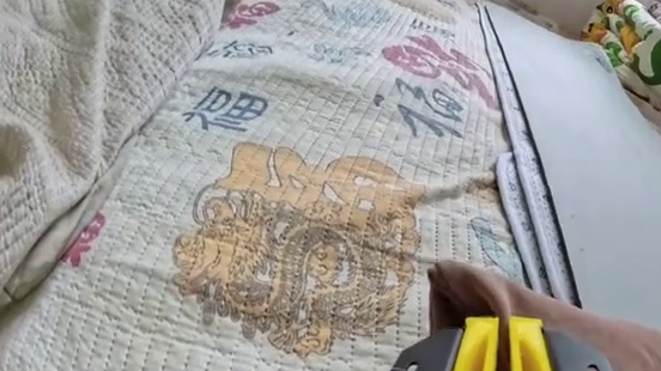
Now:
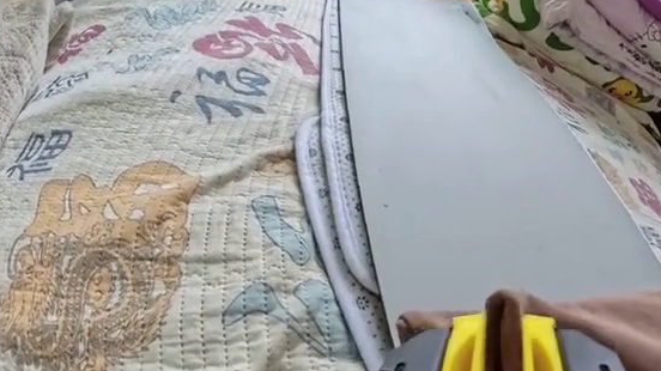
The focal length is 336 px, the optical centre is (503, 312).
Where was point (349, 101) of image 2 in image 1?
[536, 144]
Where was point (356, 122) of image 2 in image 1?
[546, 166]
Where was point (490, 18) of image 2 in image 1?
[620, 68]
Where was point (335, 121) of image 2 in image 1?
[528, 161]
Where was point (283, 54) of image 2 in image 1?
[467, 83]
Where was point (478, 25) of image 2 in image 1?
[610, 74]
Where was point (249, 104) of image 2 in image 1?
[448, 127]
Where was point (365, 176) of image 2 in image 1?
[563, 220]
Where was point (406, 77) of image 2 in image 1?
[573, 127]
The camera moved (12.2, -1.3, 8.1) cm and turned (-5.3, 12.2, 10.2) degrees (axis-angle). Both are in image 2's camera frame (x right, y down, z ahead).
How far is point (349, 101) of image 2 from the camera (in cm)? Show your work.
Same point in image 1: (536, 144)
Lens distortion: too large to triangulate
Estimated depth ≈ 40.9 cm
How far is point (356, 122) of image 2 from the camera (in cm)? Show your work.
Same point in image 1: (546, 166)
Lens distortion: too large to triangulate
Estimated depth ≈ 39.2 cm
